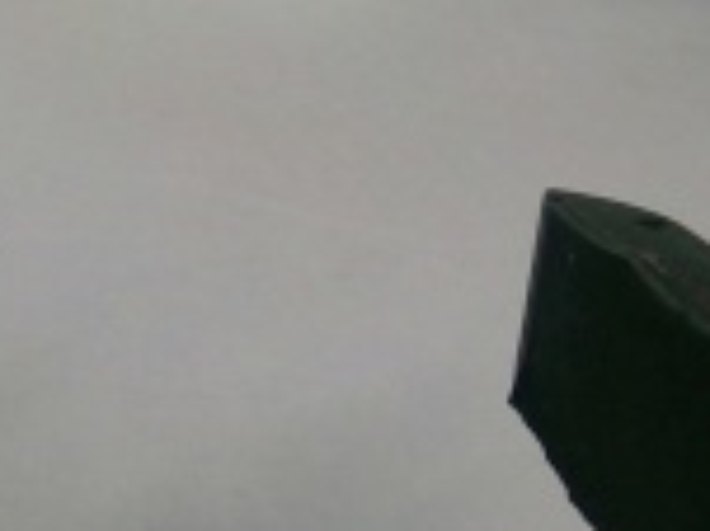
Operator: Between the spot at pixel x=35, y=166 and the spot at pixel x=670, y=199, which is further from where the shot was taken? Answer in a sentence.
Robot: The spot at pixel x=670, y=199 is the more distant one.
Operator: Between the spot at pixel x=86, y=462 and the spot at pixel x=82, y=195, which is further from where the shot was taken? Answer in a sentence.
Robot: The spot at pixel x=82, y=195 is the more distant one.
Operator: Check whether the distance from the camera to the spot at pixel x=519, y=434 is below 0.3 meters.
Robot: yes
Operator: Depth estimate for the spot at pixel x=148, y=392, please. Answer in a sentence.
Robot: The spot at pixel x=148, y=392 sits about 0.155 meters away.
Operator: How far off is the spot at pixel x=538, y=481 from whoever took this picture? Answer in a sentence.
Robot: Its depth is about 0.165 meters.
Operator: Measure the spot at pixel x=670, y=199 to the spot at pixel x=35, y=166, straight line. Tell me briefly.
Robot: Around 0.131 meters.
